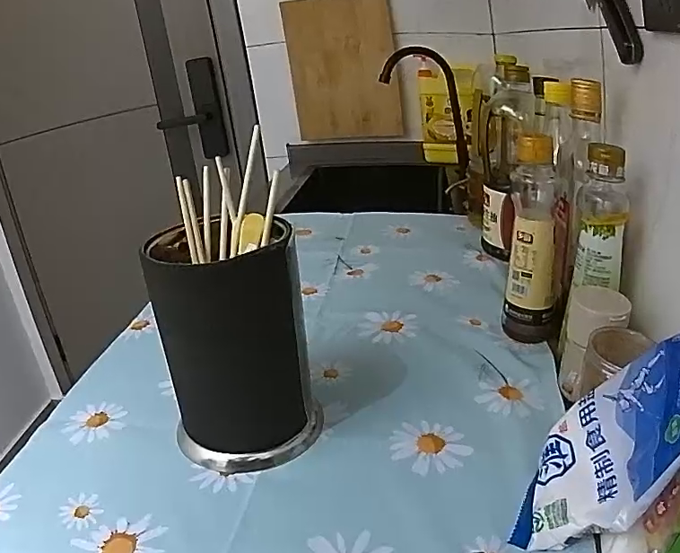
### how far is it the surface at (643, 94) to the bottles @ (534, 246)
18.2 cm

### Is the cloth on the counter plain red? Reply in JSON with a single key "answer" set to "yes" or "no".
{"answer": "no"}

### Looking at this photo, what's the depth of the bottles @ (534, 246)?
49.8 cm

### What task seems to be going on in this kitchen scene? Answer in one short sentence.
It seems to involve putting sticks into or taking them out of the black holder.

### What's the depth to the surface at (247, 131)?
141.2 cm

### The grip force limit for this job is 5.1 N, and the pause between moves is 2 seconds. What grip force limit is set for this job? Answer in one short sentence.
The grip force limit is 5.1 N.

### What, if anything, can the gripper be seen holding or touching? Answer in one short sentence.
No gripper is visible in the photo, so it can't be seen holding or touching anything.

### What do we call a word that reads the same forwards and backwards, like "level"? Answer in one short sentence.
It is called a palindrome.

